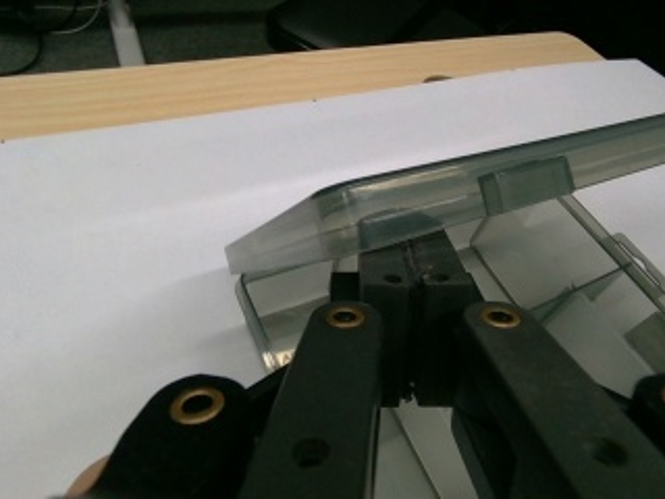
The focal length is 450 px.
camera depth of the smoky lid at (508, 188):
3.6 in
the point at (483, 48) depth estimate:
19.1 in
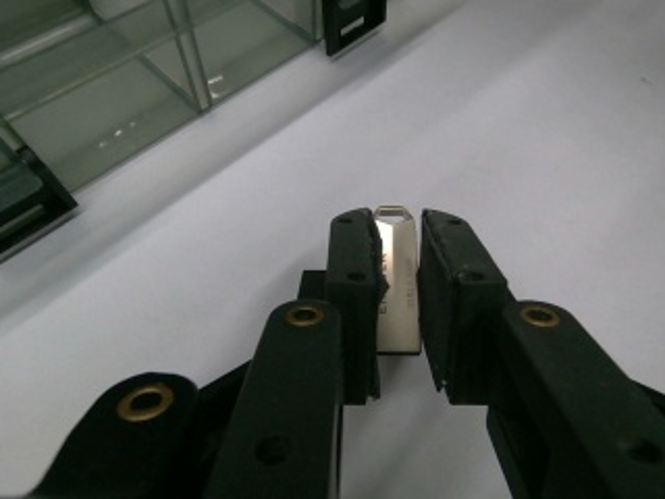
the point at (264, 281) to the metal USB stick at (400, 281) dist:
1.6 in
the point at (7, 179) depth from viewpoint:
4.1 in
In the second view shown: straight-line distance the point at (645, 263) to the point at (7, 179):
6.5 in
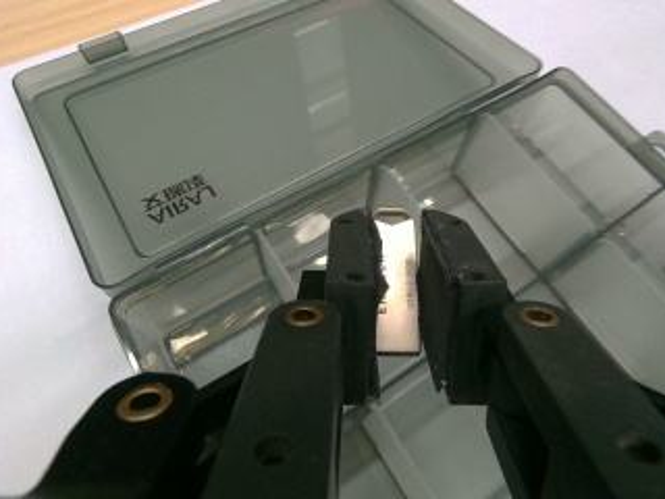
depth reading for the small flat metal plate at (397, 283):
3.8 in
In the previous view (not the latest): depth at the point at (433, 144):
5.7 in
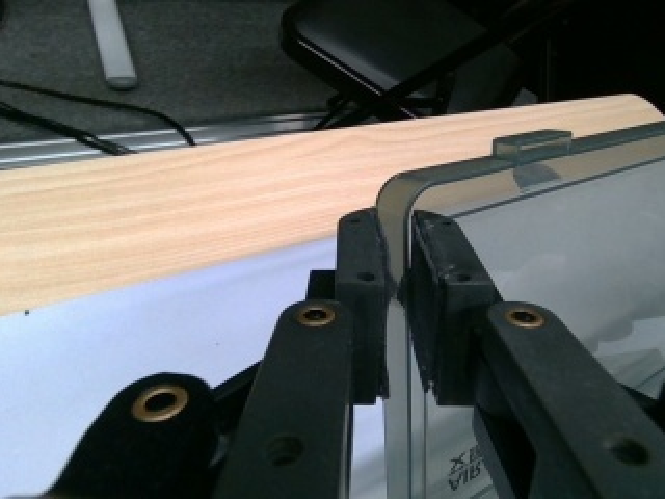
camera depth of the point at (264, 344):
8.3 in
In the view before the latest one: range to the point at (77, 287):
7.1 in
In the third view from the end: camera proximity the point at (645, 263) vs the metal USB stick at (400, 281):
The metal USB stick at (400, 281)
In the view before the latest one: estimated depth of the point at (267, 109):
8.6 in
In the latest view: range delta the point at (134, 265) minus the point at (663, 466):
7.8 in
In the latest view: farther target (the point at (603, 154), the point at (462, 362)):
The point at (603, 154)
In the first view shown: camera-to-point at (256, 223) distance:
10.6 in
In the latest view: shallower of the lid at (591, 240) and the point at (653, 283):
The lid at (591, 240)
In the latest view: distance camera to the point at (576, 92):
49.3 in
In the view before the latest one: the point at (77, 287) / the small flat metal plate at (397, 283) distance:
5.5 in
